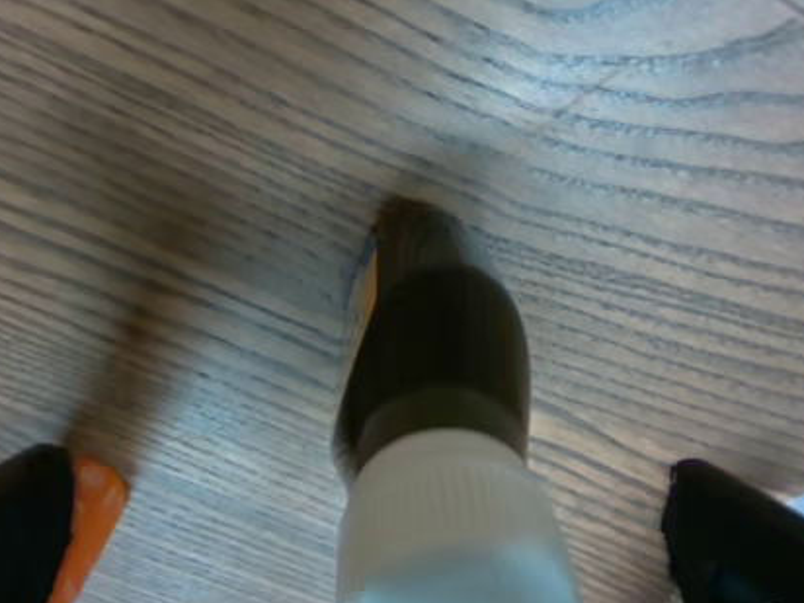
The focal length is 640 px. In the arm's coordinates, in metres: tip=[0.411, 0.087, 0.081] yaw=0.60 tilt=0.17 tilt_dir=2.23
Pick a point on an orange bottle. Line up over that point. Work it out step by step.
Orange bottle: pixel (94, 510)
Where the gripper would land: (362, 481)
Offset right in the picture: about -0.079 m
Offset up in the picture: about -0.065 m
Picture right, in the arm's axes = (cos(yaw), sin(yaw)) = (cos(0.60), sin(0.60)) = (0.825, 0.565)
Picture up, in the arm's axes = (-sin(yaw), cos(yaw)) = (-0.565, 0.825)
Move = offset right * picture right + offset up * picture up = -0.079 * (0.825, 0.565) + (-0.065) * (-0.565, 0.825) = (-0.028, -0.098) m
Target = tip + move = (0.411, 0.087) + (-0.028, -0.098) = (0.383, -0.011) m
Length of the move = sqrt((-0.028)^2 + (-0.098)^2) = 0.102 m
Lined up to begin with (within 0.02 m)? 0.102 >= 0.02, so no
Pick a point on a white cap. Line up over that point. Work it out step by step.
White cap: pixel (449, 522)
Where the gripper would land: (362, 481)
Offset right in the picture: about 0.010 m
Offset up in the picture: about 0.010 m, after correcting for the viewing angle (in raw pixels, the point is below the landing spot)
Picture right, in the arm's axes = (cos(yaw), sin(yaw)) = (cos(0.60), sin(0.60)) = (0.825, 0.565)
Picture up, in the arm's axes = (-sin(yaw), cos(yaw)) = (-0.565, 0.825)
Move = offset right * picture right + offset up * picture up = 0.010 * (0.825, 0.565) + 0.010 * (-0.565, 0.825) = (0.003, 0.014) m
Target = tip + move = (0.411, 0.087) + (0.003, 0.014) = (0.414, 0.101) m
Length of the move = sqrt(0.003^2 + 0.014^2) = 0.014 m
Lined up to begin with (within 0.02 m)? 0.014 < 0.02, so yes
